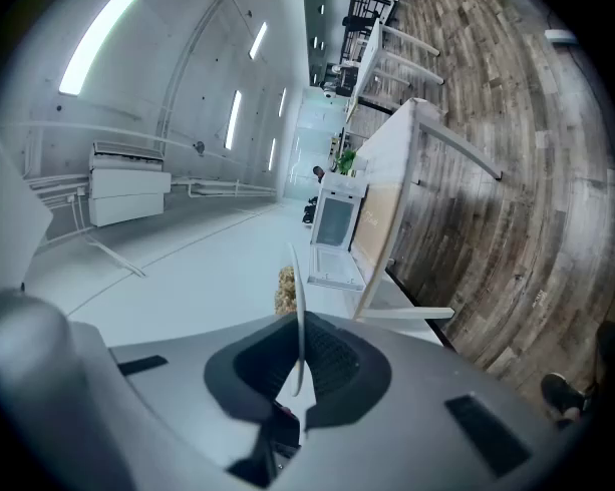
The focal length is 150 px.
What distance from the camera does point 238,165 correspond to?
13.645ft

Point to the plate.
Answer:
[300, 317]

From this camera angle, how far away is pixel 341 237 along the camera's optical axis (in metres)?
0.935

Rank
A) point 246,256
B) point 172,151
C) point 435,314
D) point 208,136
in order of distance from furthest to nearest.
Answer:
point 208,136 > point 172,151 > point 246,256 > point 435,314

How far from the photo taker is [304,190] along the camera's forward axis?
216.17 inches

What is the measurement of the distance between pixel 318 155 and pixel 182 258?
537.4cm

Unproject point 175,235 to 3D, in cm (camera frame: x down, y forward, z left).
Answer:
(-9.5, 134.8, 146.3)

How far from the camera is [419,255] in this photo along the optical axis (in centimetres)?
119.9

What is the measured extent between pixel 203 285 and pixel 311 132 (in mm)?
5877

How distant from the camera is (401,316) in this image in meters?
0.728

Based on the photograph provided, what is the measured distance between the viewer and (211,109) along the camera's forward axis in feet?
7.315

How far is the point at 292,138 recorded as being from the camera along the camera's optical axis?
4.812 m

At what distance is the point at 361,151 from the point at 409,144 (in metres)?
0.649

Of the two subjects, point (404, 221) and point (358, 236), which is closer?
point (358, 236)

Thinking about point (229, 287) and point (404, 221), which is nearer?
point (229, 287)

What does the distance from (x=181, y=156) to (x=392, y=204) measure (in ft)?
11.188

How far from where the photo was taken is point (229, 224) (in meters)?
2.099

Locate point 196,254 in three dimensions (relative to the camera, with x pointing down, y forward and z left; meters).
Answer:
(0.082, 1.154, 0.981)
